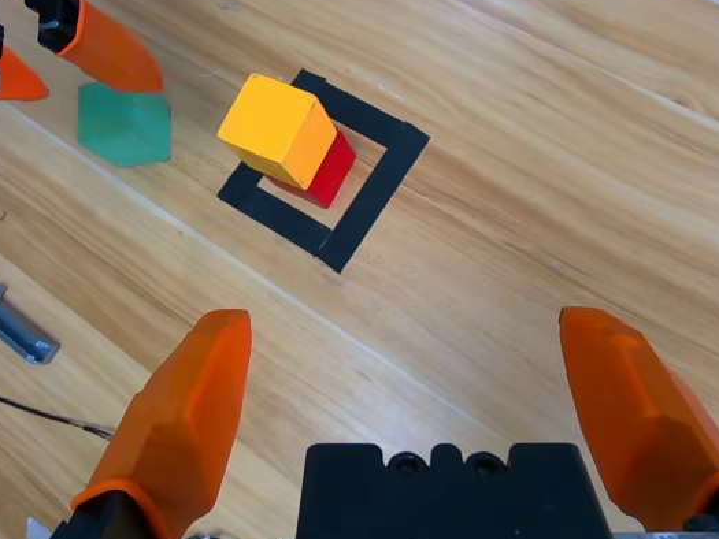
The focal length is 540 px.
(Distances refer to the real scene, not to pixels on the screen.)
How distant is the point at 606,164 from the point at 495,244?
0.260 feet

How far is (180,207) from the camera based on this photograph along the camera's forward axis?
1.206ft

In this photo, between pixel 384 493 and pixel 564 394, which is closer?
pixel 384 493

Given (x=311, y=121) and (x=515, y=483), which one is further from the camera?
(x=311, y=121)

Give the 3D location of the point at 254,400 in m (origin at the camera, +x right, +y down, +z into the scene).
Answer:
(-0.064, 0.080, 0.329)

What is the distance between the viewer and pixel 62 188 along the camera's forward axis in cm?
39.3

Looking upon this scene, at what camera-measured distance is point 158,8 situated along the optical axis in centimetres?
40.5

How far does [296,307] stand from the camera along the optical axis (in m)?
0.335

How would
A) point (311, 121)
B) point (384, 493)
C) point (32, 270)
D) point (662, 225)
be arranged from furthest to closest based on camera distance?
point (32, 270)
point (662, 225)
point (311, 121)
point (384, 493)

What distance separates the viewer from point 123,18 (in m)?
0.411

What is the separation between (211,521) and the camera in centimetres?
31.9

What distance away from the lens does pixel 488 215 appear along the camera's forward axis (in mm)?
319

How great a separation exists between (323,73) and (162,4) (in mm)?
142

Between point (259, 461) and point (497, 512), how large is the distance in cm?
27.6

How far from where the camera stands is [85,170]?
0.391 metres

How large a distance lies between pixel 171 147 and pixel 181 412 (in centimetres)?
31.5

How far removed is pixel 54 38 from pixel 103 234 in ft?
0.533

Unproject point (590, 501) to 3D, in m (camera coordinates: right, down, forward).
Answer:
(0.032, 0.032, 0.070)

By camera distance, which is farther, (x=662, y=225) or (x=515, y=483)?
(x=662, y=225)

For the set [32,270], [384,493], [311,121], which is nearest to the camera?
[384,493]

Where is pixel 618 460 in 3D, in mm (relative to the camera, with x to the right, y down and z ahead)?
(54, 40, 107)

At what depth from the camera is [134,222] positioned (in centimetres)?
37.3

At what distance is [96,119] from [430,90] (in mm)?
210
